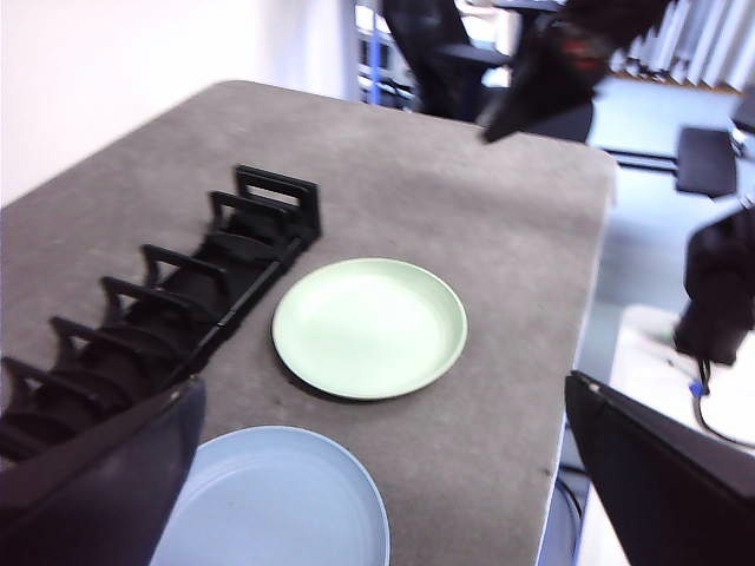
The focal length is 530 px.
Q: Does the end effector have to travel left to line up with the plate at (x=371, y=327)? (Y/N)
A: Y
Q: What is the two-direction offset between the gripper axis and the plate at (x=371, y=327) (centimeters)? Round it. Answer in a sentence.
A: Aligning the claw with the plate at (x=371, y=327) in the end effector's frame takes 2 cm left and 18 cm down.
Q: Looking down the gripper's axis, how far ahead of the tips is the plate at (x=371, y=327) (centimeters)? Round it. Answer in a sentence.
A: The fingertips would come level with the plate at (x=371, y=327) after a forward move of 41 cm.
